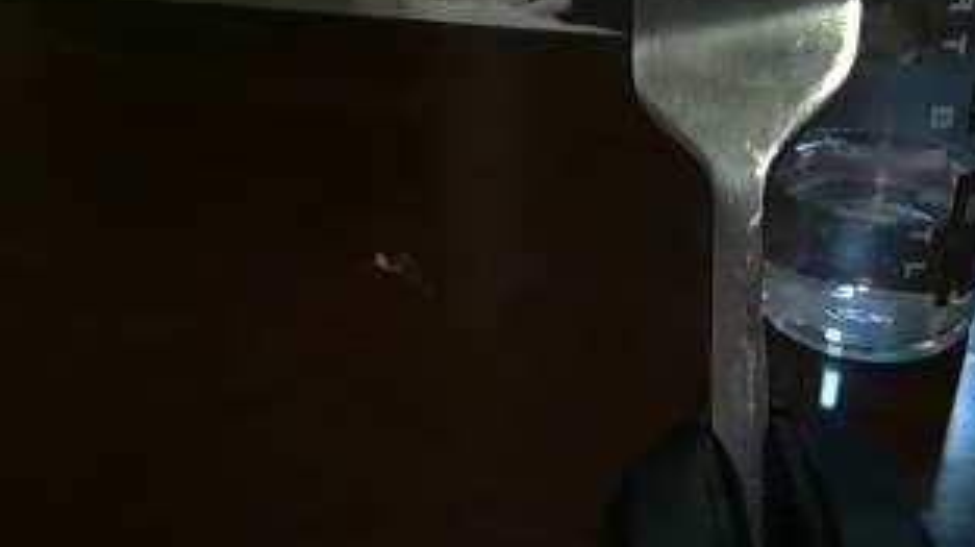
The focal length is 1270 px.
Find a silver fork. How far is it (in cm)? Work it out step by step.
Position in the image: (739, 51)
Edge pixels: (632, 68), (848, 68)
Apparent span = 848 − 632 = 216 px
True span ≈ 2.1 cm
Distance from the camera = focal length × true span ÷ apparent span = 1270 × 2.1 ÷ 216 = 12.3 cm
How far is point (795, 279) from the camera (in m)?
0.390
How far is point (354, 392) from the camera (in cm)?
37.3
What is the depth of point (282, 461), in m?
0.345
